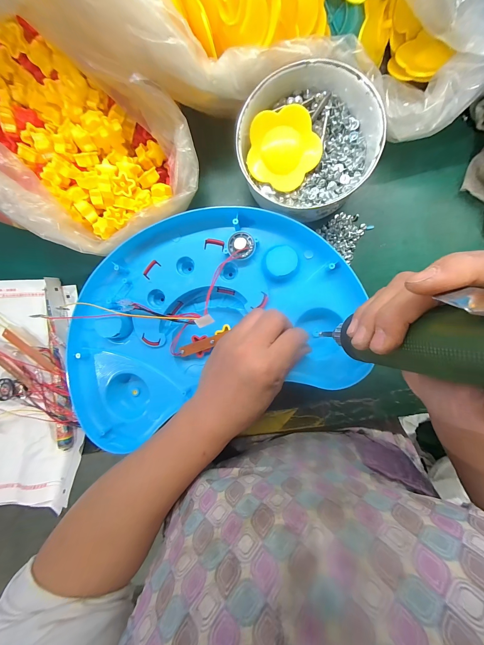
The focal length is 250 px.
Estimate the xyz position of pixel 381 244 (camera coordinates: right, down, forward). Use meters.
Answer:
(0.166, -0.093, 0.293)

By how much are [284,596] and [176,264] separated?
284mm

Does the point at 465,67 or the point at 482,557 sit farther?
the point at 465,67

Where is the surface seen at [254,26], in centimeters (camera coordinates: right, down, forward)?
(1.1, -27.0, 22.4)

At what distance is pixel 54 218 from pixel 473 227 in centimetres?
46.4

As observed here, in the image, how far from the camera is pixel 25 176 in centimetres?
25.5

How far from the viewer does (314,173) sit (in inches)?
10.93

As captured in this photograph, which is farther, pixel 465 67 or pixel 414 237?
pixel 414 237

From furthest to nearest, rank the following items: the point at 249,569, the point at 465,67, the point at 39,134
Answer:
1. the point at 39,134
2. the point at 465,67
3. the point at 249,569

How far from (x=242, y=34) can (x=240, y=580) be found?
43.5 centimetres

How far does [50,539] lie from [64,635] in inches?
2.69

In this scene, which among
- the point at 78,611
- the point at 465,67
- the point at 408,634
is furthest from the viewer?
the point at 465,67

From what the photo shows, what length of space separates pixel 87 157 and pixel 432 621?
45.2cm

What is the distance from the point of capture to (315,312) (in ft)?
0.888

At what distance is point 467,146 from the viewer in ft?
0.922

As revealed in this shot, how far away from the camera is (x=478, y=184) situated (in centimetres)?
26.9

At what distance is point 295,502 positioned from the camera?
179mm

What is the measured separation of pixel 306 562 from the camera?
15.1 cm

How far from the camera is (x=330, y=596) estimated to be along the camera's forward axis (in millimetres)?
137

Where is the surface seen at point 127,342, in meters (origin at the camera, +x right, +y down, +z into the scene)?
(-0.135, 0.023, 0.291)

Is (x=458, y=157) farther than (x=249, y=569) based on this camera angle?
Yes

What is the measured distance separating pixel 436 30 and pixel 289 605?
17.11 inches

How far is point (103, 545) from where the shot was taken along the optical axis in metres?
0.212
